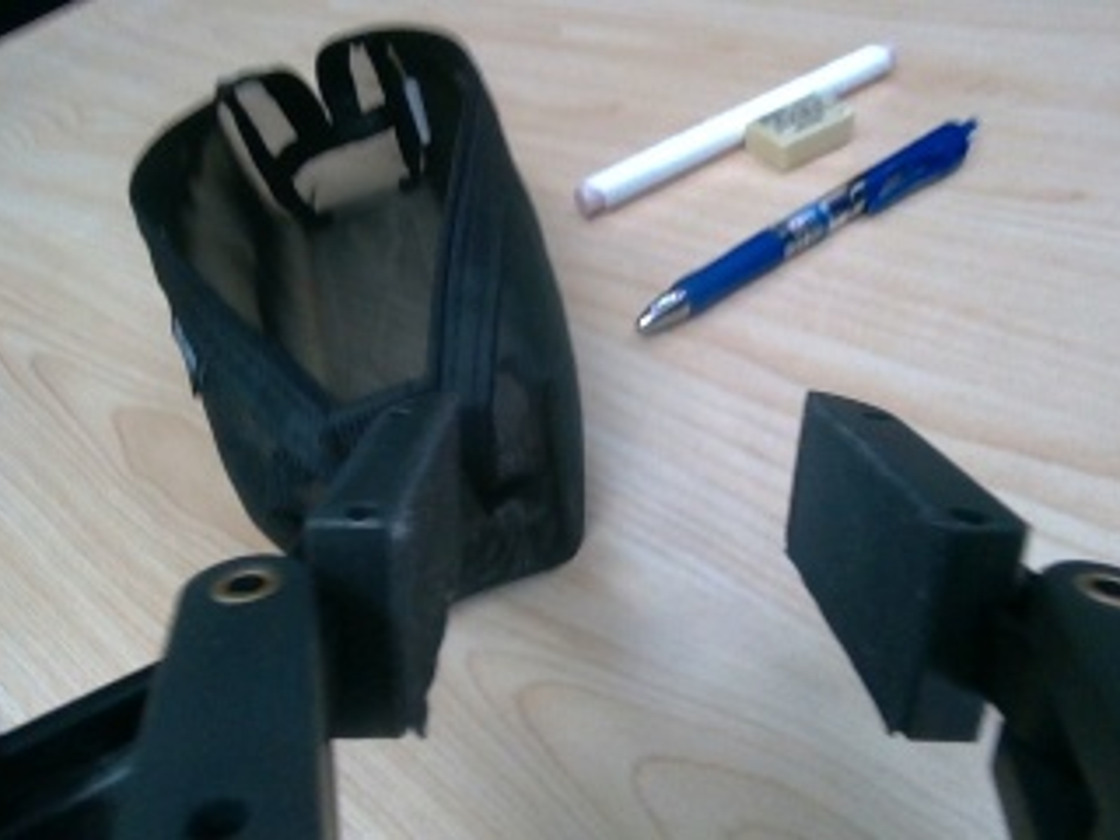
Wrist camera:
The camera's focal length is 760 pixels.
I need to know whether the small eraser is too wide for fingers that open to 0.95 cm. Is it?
Yes.
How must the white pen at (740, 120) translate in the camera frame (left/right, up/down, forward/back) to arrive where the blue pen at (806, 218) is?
1.0 cm right, 4.8 cm down, 4.4 cm back.
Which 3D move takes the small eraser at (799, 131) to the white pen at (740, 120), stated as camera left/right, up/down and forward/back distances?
1.8 cm left, 0.9 cm up, 1.4 cm forward.
